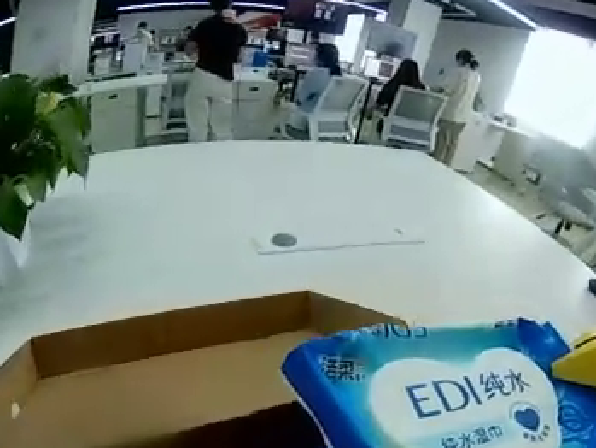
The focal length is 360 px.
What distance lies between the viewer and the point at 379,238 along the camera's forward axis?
594 millimetres

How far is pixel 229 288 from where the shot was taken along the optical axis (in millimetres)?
438

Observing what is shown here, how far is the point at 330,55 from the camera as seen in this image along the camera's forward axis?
2.586 meters

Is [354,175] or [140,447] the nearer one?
[140,447]

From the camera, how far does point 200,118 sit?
2626mm

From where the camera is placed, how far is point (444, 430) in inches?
4.48

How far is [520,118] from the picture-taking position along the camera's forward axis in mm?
4192

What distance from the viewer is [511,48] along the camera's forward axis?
168.80 inches

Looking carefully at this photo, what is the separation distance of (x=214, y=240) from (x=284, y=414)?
36.8cm

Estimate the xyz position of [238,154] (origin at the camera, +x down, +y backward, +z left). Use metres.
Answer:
(-0.183, -0.923, 0.158)

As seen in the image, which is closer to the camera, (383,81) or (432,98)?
(432,98)

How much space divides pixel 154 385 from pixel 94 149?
118.74 inches

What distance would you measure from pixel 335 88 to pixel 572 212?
2.005 metres

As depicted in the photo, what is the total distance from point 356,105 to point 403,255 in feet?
7.971

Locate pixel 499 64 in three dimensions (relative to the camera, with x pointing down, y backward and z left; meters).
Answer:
(-2.604, -4.454, -2.775)

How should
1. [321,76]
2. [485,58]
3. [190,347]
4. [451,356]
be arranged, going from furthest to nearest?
[485,58]
[321,76]
[190,347]
[451,356]

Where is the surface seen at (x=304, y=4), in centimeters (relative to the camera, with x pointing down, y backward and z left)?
(-193.1, -272.9, 5.7)

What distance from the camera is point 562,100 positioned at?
363.2 centimetres

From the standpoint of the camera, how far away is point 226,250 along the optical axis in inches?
20.30

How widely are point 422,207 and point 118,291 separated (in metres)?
0.613

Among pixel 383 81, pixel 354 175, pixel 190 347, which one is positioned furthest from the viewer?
pixel 383 81

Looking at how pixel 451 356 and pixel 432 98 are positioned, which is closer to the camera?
pixel 451 356

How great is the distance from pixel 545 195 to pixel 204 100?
8.974ft
